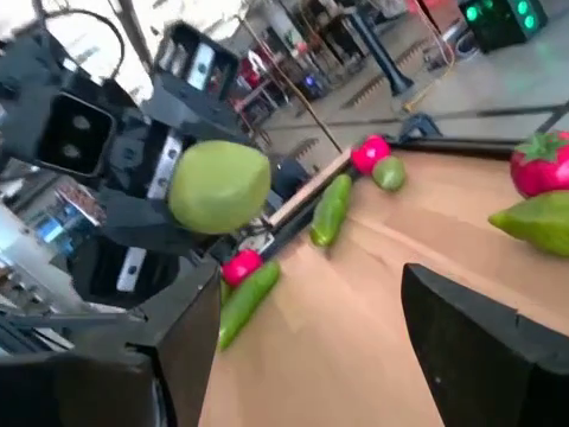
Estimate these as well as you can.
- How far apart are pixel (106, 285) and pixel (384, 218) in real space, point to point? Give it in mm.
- 409 mm
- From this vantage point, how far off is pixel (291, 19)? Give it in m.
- 4.758 m
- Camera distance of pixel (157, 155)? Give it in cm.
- 25.3 cm
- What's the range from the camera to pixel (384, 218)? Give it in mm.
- 561 mm
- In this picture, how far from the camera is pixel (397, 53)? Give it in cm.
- 446.5 cm
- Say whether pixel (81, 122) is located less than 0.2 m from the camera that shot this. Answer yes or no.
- no
